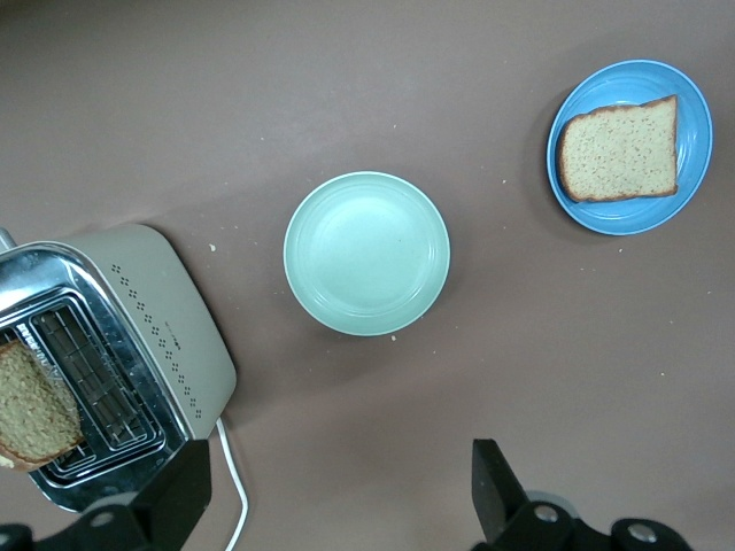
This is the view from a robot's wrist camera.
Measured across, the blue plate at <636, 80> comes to twenty centimetres.
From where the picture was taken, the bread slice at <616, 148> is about fifty-two centimetres away.
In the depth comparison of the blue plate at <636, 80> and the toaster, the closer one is the toaster.
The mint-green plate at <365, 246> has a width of twenty centimetres.
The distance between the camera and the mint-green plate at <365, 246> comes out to fifty-five centimetres.
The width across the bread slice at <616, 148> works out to fourteen centimetres.
